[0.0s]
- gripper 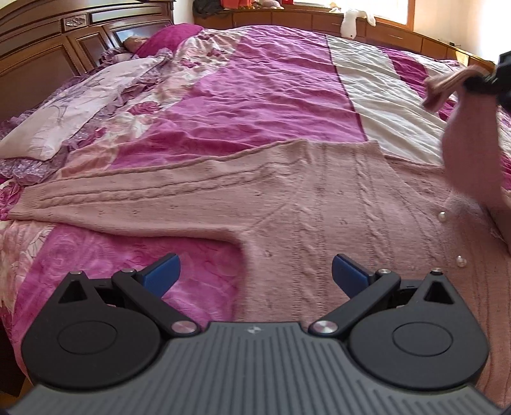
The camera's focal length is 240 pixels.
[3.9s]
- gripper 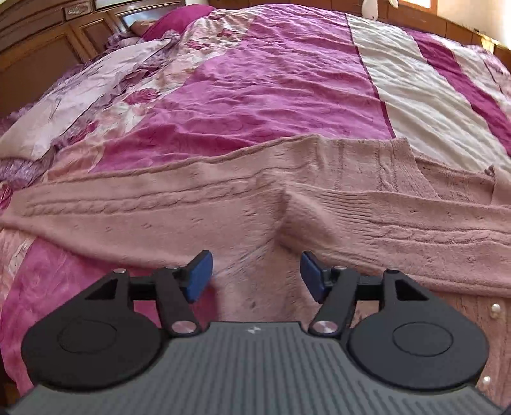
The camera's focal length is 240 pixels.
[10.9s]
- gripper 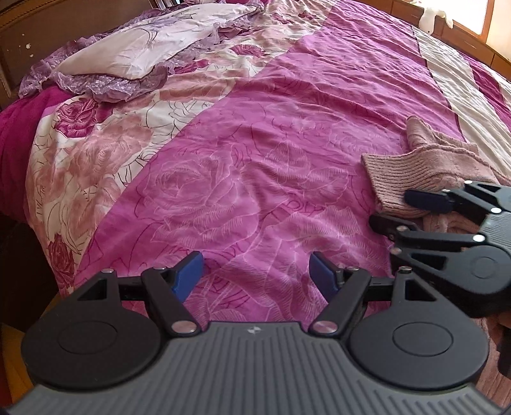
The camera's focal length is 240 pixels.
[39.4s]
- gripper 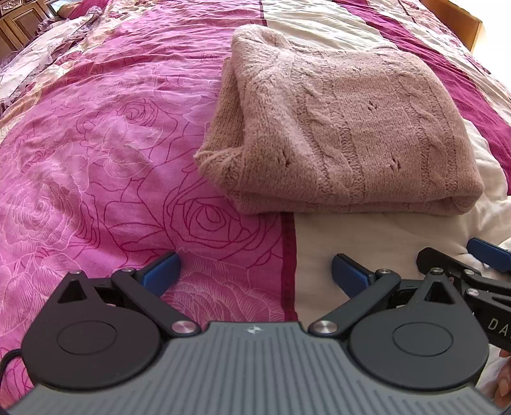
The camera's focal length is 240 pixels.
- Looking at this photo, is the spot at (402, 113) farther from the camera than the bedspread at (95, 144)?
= no
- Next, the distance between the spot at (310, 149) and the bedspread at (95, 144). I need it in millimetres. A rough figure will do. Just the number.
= 198
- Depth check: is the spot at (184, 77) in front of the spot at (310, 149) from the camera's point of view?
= no
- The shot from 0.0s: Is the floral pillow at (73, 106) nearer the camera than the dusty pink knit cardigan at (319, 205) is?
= no
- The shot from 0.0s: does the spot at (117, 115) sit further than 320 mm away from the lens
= yes
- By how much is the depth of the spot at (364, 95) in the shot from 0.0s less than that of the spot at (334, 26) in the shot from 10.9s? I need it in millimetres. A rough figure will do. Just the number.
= 186
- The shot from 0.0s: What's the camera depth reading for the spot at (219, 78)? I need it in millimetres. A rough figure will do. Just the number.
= 707
